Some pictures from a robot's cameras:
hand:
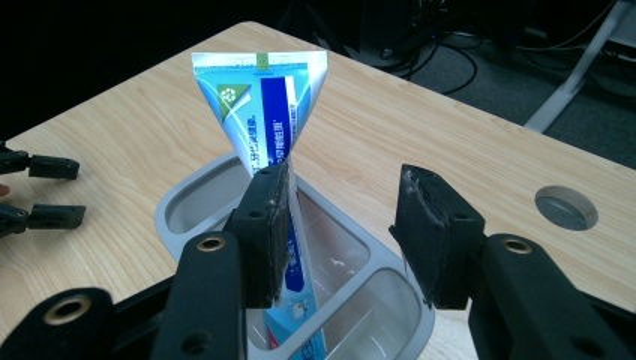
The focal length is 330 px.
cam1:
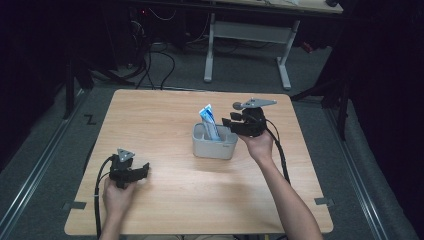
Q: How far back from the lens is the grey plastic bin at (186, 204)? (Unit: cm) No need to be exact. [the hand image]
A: 19 cm.
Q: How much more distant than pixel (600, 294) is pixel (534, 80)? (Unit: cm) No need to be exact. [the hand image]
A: 117 cm.
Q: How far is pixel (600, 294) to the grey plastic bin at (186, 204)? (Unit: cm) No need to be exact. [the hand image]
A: 30 cm.
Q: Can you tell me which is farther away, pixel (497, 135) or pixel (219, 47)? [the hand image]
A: Pixel (219, 47).
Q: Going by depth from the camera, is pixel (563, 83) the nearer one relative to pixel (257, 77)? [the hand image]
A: No.
